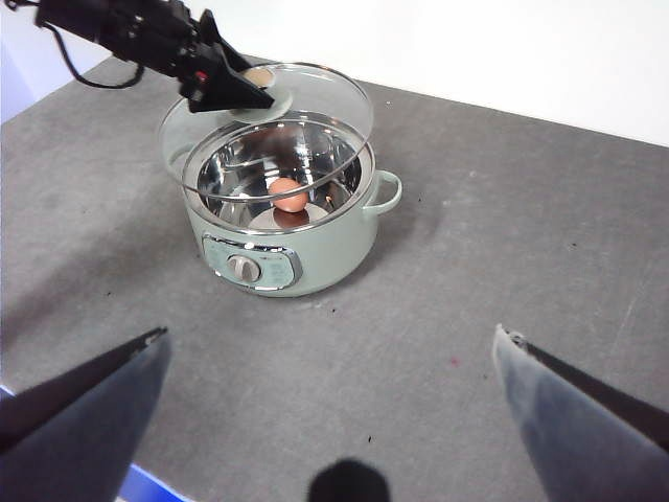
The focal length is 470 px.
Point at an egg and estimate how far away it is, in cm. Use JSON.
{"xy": [291, 204], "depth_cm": 60.9}
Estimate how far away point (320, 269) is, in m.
0.556
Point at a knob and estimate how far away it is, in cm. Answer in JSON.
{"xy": [245, 269], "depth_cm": 52.7}
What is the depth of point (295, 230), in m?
0.508
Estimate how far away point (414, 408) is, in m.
0.509
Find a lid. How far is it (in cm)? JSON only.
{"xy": [317, 120], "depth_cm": 61.6}
